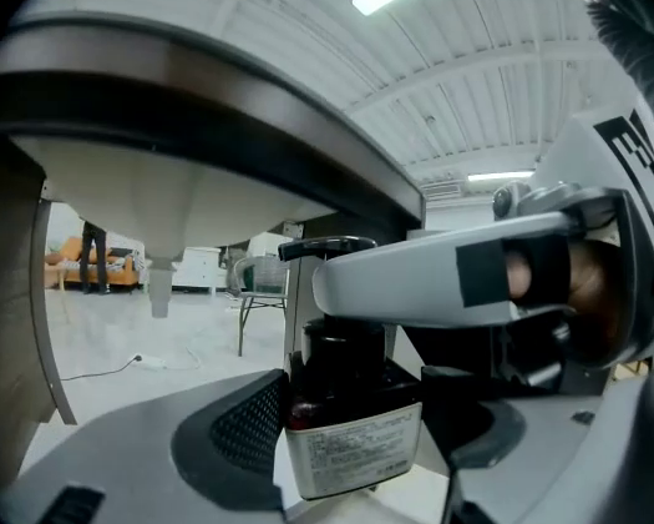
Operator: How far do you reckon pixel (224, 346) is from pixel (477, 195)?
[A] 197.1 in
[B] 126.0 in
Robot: A
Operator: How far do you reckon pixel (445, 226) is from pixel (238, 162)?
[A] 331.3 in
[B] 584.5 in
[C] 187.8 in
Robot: C
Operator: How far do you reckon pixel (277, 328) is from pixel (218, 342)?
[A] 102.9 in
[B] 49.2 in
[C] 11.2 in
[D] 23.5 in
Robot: D
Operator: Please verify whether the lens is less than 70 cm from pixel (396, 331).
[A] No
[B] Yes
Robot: B
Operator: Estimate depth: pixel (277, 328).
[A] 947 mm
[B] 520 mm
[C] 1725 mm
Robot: C
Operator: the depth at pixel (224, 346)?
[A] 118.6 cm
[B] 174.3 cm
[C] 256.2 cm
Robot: A
